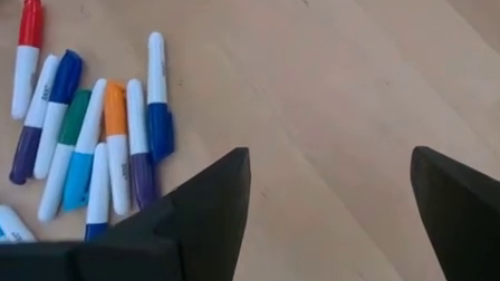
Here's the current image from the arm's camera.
- If I exchange the positions of the blue cap at pixel (68,76) and the blue-capped white marker at pixel (160,117), which way does the blue cap at pixel (68,76) travel in this photo, left or right?
= right
- Trimming the image from the top edge downward, which of the purple-capped marker at pixel (26,154) or the blue cap at pixel (68,76) stays visible longer?
= the purple-capped marker
- If the photo were mistakenly rotated 180 degrees and then flipped left-to-right, which side of centre would the blue cap at pixel (68,76) be on, left or right?
= left
- Should the operator aim the camera further left or right to frame the smooth white dry-erase marker at pixel (83,157) in the middle?
= left
- If the camera turned toward the purple-capped marker at pixel (26,154) and badly overshot, from which edge of the view would the purple-capped marker at pixel (26,154) leave, left or right?
= right
- Placing a thin print of this photo face up on a lightbox and looking down, which side would the smooth white dry-erase marker at pixel (83,157) appear on: right or left?
= left
